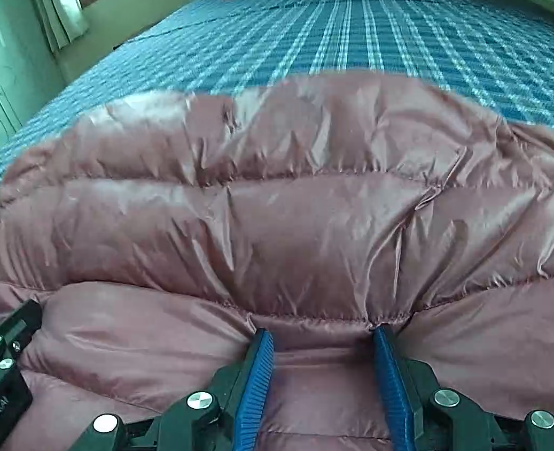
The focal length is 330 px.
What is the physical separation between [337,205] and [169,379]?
87 mm

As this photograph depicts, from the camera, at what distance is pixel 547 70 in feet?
0.922

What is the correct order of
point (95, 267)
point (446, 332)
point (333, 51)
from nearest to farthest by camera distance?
point (446, 332), point (95, 267), point (333, 51)

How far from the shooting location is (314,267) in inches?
4.47

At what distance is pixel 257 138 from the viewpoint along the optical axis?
0.142 meters

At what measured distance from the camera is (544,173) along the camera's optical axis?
0.126 meters

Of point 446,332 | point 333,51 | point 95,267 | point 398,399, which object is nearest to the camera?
point 398,399

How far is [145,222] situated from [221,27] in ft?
2.018

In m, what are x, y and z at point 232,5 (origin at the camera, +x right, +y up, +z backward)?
(-0.157, 0.662, -0.826)

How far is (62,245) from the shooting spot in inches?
5.30

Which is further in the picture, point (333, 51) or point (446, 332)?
point (333, 51)

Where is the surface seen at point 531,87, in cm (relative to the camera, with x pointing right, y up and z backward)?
(26.1, 15.7, -25.0)

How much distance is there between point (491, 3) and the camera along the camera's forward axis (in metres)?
0.601

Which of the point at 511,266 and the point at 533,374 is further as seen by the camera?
the point at 511,266

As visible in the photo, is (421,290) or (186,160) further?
(186,160)

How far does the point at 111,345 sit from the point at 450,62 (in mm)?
397

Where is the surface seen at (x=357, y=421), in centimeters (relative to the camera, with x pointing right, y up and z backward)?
(2.4, -6.1, -8.7)

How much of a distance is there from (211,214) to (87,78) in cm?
72.3

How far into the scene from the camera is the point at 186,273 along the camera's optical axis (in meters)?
0.122

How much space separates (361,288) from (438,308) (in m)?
0.030

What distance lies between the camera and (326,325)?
111 millimetres

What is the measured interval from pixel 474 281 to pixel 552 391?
2.04 inches

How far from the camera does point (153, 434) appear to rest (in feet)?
0.208
